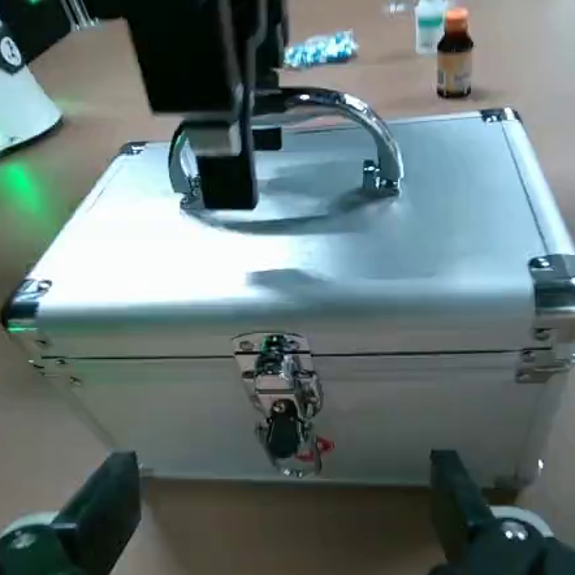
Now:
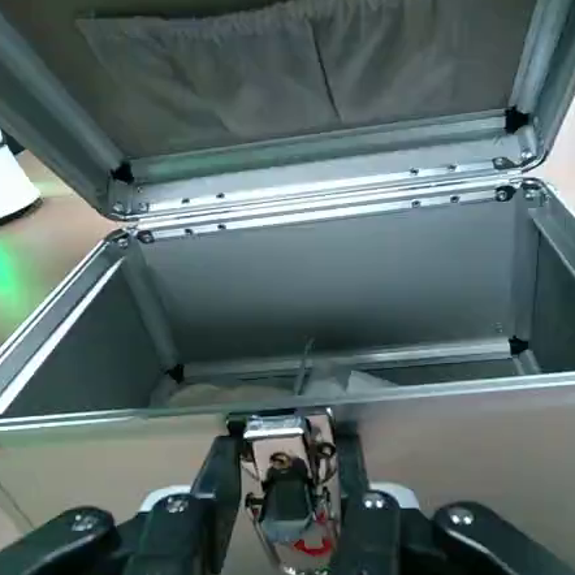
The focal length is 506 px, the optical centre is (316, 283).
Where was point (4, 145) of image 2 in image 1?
[23, 66]
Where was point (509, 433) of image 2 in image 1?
[439, 395]
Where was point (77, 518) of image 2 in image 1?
on the gripper
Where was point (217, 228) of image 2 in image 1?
hidden
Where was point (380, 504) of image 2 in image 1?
on the gripper
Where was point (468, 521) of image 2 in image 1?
on the gripper
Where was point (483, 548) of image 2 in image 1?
on the gripper
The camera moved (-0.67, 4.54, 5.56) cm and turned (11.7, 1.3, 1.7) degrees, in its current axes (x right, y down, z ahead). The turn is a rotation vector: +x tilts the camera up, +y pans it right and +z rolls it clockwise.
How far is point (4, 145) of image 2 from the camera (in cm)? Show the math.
Match in image 1: (23, 66)
Lens distortion: small
Without the rotation = (23, 66) rotated by (-11.7, -1.3, -1.7) degrees = (21, 186)
Parallax in y = 186 - 145 = 41 px
Pixels from centre = 186 - 283 = -97 px
Depth = (focal length * move down - pixels from centre * move ahead) / parallax = (506 * 4.54 - (-97) * 5.56) / 41 = (2297.24 - (-539.32)) / 41 = 2836.56 / 41 = 69.2 cm
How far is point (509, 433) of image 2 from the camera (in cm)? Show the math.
Match in image 1: (439, 395)
Lens distortion: small
Without the rotation = (439, 395) rotated by (-11.7, -1.3, -1.7) degrees = (440, 505)
Parallax in y = 505 - 433 = 72 px
Pixels from centre = 505 - 283 = 222 px
Depth = (focal length * move down - pixels from centre * move ahead) / parallax = (506 * 4.54 - 222 * 5.56) / 72 = (2297.24 - 1234.32) / 72 = 1062.92 / 72 = 14.8 cm
